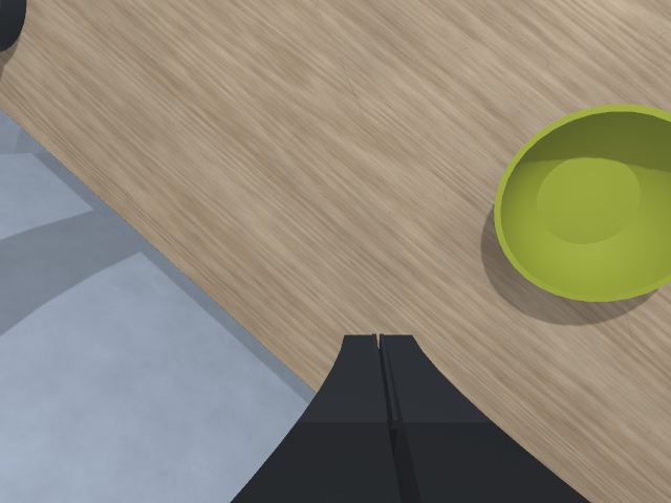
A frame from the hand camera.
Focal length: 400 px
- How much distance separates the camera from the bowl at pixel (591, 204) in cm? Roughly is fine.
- 21 cm
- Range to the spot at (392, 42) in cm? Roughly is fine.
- 22 cm
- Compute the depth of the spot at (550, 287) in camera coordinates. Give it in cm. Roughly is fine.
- 20 cm
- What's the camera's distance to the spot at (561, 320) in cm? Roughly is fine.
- 23 cm
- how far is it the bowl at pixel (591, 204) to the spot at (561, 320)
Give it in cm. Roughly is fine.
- 7 cm
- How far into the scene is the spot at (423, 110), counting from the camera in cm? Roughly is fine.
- 23 cm
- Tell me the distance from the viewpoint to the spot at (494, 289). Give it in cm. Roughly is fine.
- 24 cm
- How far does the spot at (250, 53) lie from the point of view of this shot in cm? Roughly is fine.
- 25 cm
